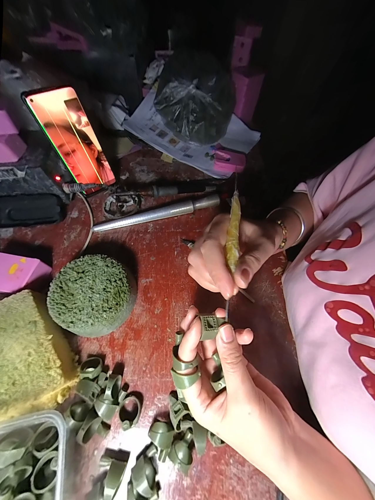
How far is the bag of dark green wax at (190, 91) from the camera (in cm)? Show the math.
Edge pixels: (194, 50), (194, 143)
True size across the line of sight ~ 21.8 cm
Size in the image = 143 - 50 = 93 px
Focal length ~ 180 px
Distance from the camera = focal length * true size / size in the image = 180 * 21.8 / 93 = 42.2 cm
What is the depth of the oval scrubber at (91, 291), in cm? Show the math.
Edge pixels: (47, 295), (137, 295)
True size across the line of sight ~ 12.7 cm
Size in the image = 137 - 47 = 90 px
Distance from the camera = focal length * true size / size in the image = 180 * 12.7 / 90 = 25.4 cm
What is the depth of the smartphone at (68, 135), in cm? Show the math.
Edge pixels: (46, 89), (105, 184)
True size across the line of sight ~ 19.3 cm
Size in the image = sqrt((105 - 46)**2 + (184 - 89)**2) = 112 px
Distance from the camera = focal length * true size / size in the image = 180 * 19.3 / 112 = 31.0 cm
